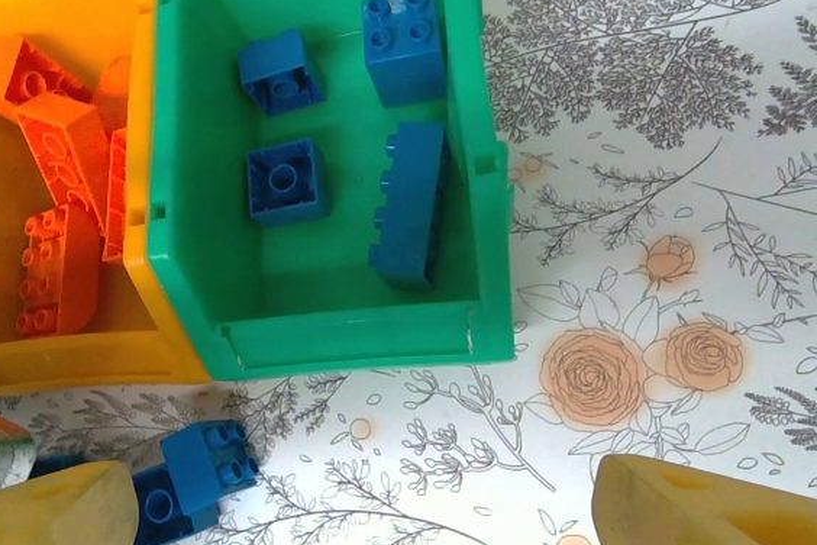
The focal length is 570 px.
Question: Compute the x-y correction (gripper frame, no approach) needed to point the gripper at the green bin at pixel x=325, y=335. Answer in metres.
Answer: 0.012 m to the left, 0.040 m down

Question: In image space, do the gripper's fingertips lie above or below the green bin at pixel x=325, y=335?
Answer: below

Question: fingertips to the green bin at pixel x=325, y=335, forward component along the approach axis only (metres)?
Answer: 0.112 m

